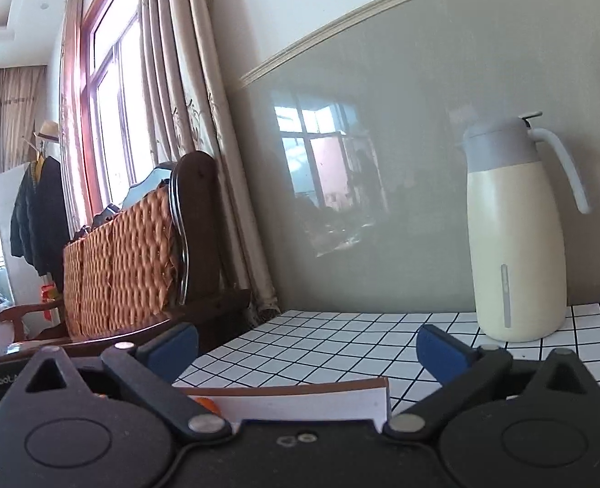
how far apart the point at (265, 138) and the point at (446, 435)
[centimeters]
75.6
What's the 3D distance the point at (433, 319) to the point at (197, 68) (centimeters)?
78.7
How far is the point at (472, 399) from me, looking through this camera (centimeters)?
6.4
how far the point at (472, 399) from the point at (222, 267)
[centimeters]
75.9
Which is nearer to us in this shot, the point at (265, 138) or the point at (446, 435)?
point at (446, 435)
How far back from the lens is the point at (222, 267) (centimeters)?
79.0
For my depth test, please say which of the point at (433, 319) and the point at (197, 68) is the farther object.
point at (197, 68)
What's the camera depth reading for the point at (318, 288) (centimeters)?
73.3
